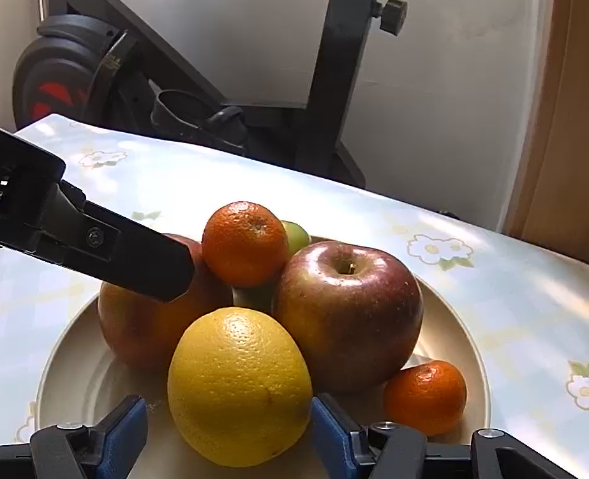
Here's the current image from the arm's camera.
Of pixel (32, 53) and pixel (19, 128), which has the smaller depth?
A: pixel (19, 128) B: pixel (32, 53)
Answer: B
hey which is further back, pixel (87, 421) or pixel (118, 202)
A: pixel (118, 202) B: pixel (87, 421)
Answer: A
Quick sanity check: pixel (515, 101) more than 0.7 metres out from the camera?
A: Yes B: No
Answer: A
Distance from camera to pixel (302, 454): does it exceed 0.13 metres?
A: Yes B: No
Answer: A
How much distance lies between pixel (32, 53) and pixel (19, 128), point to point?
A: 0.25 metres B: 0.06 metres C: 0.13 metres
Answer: A
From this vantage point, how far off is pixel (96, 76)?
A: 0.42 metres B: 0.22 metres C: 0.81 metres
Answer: C
